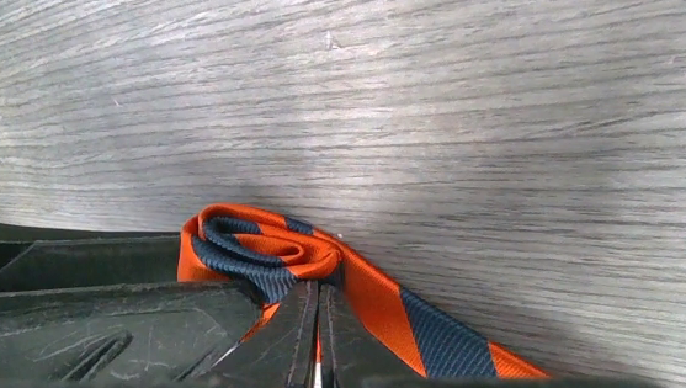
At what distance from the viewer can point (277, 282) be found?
5.54 inches

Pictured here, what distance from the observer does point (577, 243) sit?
0.12 meters

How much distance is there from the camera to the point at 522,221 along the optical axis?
4.72 inches

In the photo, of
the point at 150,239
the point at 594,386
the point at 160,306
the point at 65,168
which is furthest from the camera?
the point at 65,168

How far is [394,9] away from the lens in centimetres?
12.0

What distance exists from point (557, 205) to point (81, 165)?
183 millimetres

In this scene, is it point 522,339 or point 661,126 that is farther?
point 522,339

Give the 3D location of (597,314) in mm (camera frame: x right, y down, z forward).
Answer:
(56, 27, 117)

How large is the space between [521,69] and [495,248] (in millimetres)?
41

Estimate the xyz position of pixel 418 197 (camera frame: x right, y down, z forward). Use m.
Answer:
(0.018, 0.001, 0.132)

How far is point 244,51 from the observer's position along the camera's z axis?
147mm

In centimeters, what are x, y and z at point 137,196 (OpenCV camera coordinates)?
(-7.8, 0.1, 20.0)

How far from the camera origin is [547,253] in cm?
11.9

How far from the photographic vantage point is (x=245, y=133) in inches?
6.22

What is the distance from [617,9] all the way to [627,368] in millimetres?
76

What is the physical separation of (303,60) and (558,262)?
7.8cm

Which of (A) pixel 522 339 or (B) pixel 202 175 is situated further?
(B) pixel 202 175

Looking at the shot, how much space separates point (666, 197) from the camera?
10.2cm

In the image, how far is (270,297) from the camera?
0.471ft

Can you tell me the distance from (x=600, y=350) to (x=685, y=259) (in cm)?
2.9

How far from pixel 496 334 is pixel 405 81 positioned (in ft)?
0.22

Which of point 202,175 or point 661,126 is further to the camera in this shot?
point 202,175

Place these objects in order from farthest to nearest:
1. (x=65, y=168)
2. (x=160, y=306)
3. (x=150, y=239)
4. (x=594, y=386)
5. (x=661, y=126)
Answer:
(x=65, y=168) → (x=150, y=239) → (x=160, y=306) → (x=661, y=126) → (x=594, y=386)
